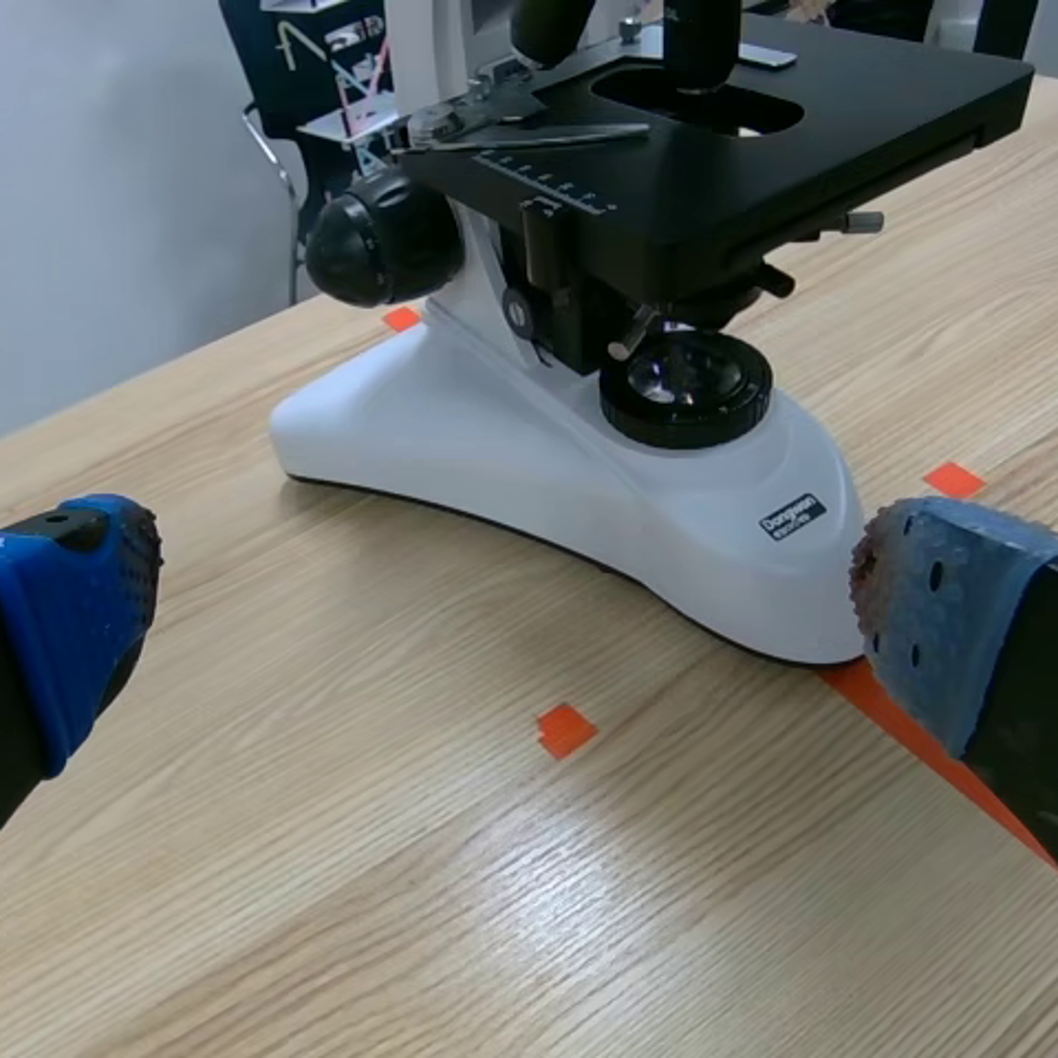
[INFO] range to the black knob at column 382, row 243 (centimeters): 34.8
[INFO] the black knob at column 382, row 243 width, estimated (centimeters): 6.3
